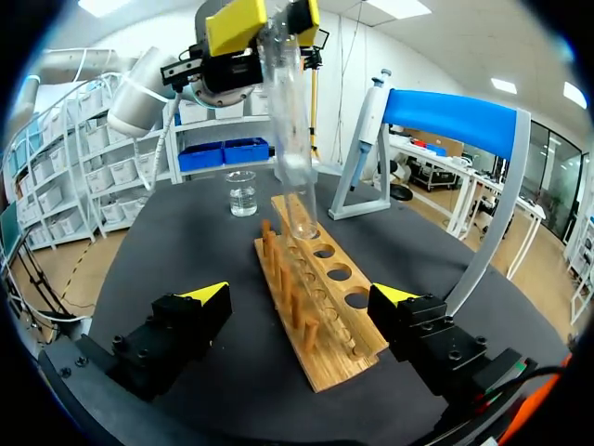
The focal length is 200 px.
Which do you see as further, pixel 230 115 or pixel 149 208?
pixel 230 115

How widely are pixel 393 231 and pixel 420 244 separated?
64 mm

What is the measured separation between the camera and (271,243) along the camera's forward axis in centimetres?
21.5

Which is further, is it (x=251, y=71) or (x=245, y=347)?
(x=245, y=347)

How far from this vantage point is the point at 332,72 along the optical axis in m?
2.027

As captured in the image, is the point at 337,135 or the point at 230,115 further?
the point at 337,135

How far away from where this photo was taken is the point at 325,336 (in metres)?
0.169

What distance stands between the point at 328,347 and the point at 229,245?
0.762ft

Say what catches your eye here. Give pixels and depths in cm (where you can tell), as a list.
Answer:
- pipette (368, 121): 27.9 cm
- beaker (241, 194)

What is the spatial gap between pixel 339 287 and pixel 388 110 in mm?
294

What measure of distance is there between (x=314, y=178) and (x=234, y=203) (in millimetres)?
272

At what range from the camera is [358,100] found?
93.04 inches

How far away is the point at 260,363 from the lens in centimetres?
15.2

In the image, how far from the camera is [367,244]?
32.6 centimetres

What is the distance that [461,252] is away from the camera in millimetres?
289

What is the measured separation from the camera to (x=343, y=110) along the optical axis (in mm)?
2360

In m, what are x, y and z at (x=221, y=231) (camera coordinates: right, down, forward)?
(-0.152, 0.029, 0.353)

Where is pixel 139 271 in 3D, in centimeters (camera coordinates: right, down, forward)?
(-27.2, 9.3, 23.7)
